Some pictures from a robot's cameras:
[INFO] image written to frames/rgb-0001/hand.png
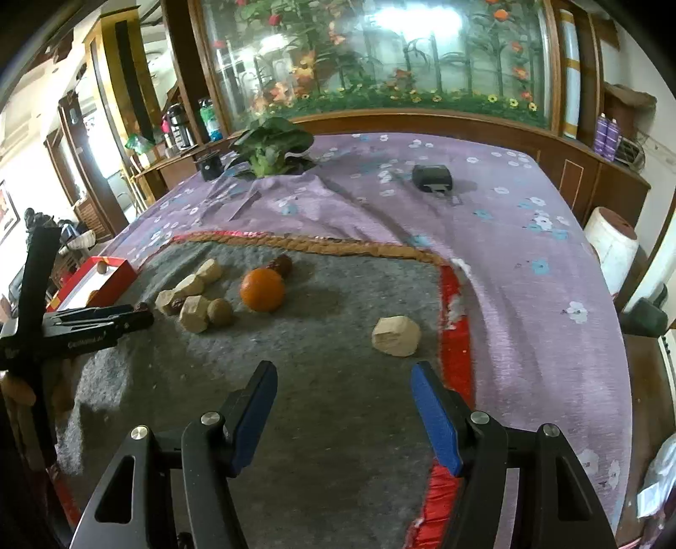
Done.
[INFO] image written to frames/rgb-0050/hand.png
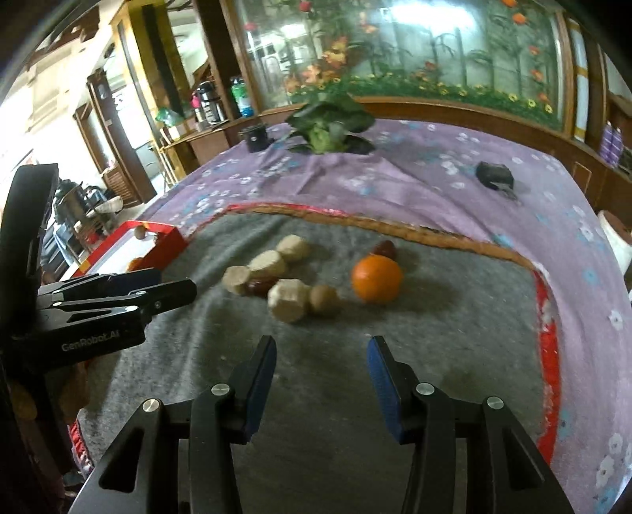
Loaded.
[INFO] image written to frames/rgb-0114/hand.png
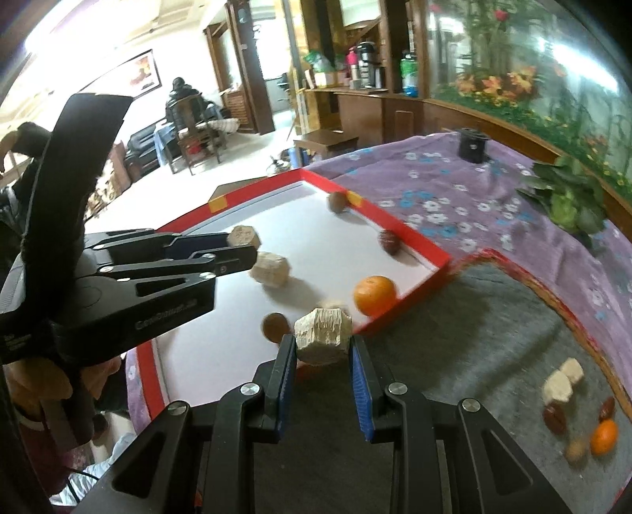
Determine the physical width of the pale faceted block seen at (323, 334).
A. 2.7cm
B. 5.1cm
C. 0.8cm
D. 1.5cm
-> A.
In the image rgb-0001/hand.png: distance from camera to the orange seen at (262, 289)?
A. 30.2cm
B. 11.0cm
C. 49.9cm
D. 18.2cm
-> D.
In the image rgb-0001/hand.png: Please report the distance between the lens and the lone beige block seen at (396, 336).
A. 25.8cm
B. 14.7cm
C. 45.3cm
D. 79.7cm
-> B.
